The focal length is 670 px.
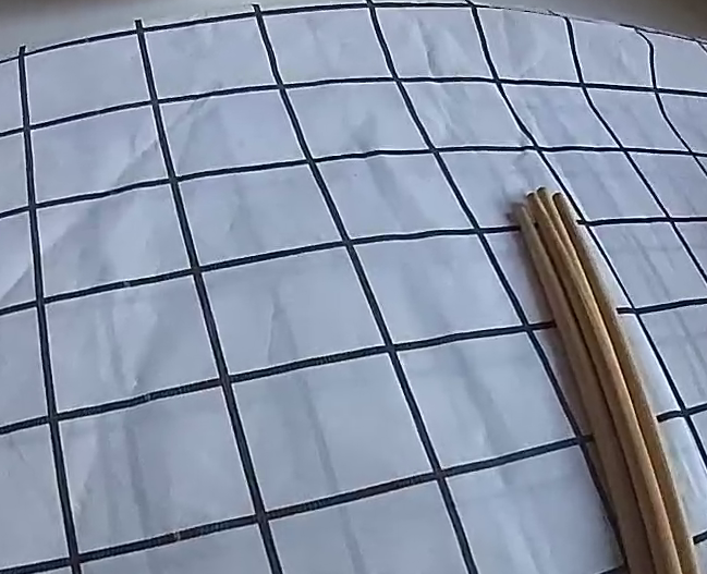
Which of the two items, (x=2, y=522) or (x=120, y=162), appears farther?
(x=120, y=162)

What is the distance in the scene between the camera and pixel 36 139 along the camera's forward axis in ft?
0.712

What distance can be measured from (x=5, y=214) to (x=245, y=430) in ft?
0.363

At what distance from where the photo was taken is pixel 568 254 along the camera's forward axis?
220mm

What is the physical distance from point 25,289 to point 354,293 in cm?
9.8

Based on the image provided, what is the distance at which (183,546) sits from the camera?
14.6 cm

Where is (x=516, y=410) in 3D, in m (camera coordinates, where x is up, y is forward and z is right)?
(-0.033, 0.185, 0.047)

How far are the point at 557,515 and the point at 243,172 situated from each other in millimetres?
146

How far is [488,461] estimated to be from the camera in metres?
0.173

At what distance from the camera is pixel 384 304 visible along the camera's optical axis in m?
0.198

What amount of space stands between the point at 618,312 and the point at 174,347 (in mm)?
145

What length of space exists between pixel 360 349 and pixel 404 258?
3.8cm

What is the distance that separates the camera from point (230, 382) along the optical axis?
174 mm

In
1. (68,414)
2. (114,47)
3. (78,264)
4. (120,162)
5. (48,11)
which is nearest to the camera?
(68,414)

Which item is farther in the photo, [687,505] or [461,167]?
[461,167]

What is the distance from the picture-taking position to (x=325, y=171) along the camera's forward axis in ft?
0.750

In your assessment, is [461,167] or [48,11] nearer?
[461,167]

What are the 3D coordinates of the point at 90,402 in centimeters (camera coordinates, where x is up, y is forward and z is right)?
(-2.9, 16.5, -6.9)

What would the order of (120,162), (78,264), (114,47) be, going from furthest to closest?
(114,47), (120,162), (78,264)

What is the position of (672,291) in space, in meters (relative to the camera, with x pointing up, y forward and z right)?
(0.004, 0.230, 0.119)

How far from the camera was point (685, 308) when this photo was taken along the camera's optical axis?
0.744 ft

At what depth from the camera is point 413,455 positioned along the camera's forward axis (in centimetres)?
17.0

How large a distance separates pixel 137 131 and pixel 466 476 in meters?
0.160
